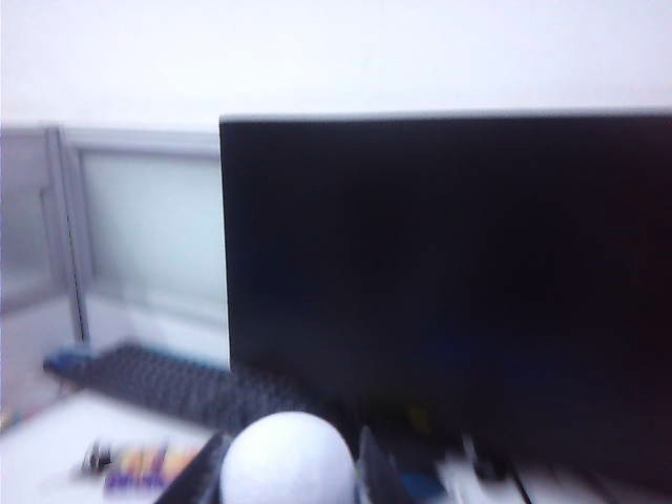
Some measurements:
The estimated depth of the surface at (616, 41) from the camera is 50.2 cm.
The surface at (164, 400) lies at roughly 66.6 cm from the camera.
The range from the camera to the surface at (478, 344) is 47.4 cm.
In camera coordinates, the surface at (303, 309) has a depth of 57.0 cm.
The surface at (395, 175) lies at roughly 48.2 cm from the camera.
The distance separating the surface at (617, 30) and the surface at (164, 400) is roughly 71.1 cm.
